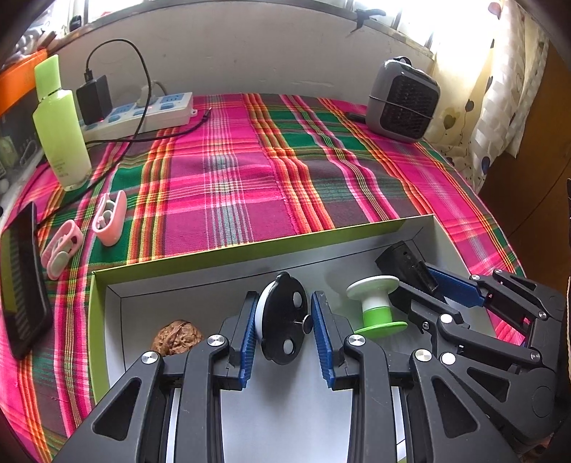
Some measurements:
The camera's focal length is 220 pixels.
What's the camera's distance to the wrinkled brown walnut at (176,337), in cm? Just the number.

9

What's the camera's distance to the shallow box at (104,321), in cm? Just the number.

8

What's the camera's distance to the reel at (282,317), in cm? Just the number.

10

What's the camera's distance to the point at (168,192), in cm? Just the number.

17

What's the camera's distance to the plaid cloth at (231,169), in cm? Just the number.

19

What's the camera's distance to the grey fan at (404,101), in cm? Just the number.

26

